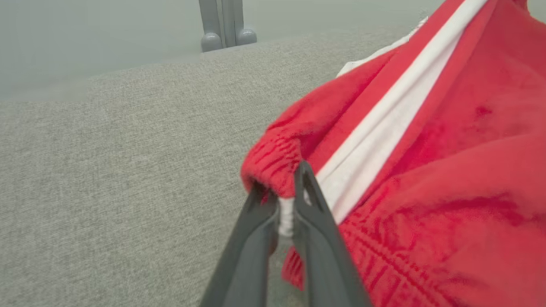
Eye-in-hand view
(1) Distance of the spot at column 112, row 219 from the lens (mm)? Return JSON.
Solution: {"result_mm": 144}
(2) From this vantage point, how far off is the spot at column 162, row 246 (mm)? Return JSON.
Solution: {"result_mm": 135}
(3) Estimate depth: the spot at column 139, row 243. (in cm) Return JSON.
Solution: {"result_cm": 13.6}
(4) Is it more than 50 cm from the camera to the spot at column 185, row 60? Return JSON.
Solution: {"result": false}
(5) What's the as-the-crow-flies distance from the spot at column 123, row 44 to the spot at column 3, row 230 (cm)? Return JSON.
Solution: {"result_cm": 46.3}
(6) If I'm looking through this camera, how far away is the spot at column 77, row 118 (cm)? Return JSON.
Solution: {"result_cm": 20.2}
